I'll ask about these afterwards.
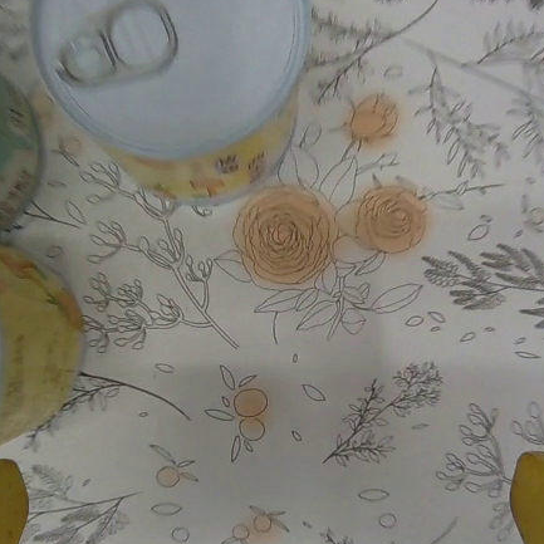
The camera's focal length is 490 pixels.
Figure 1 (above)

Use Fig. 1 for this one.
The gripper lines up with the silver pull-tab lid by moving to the left.
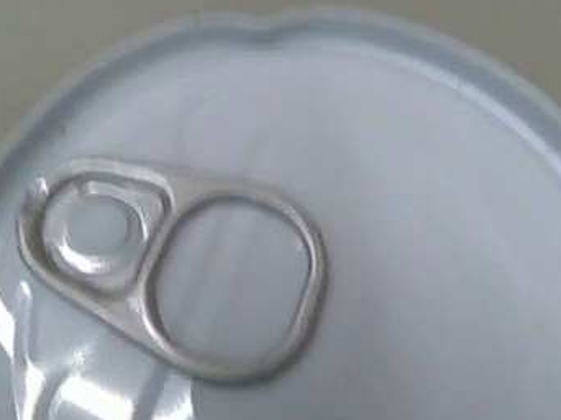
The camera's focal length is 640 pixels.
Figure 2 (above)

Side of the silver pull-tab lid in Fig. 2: left.
